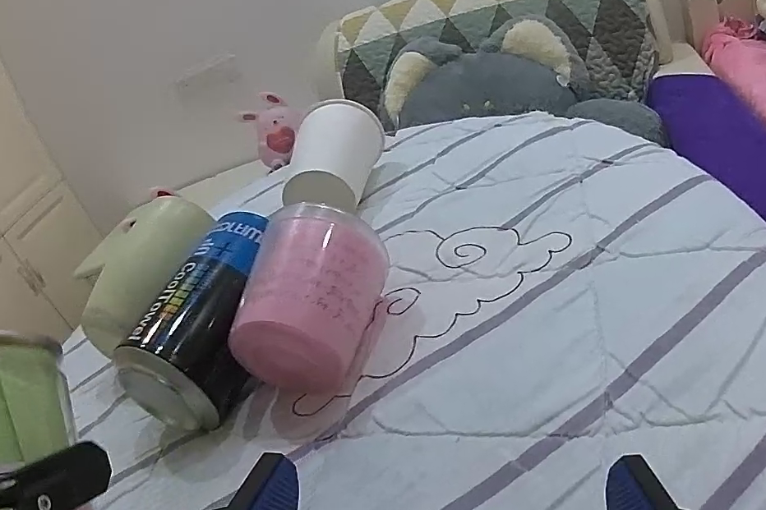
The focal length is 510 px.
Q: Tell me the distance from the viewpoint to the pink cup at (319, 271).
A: 8.1 in.
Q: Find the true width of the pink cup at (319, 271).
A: 2.3 in.
